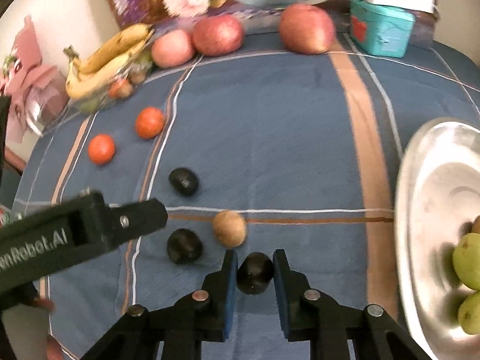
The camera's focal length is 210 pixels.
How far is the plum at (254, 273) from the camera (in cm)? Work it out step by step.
True span ≈ 2.6 cm
Opposite edges: (244, 293), (266, 254)
Span in the image = √((266 − 244)² + (293 − 254)²) = 45 px
Distance = focal length × true span / span in the image = 210 × 2.6 / 45 = 12.1 cm
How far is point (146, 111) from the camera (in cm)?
19.6
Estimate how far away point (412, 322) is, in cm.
8.1
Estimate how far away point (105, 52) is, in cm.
21.3
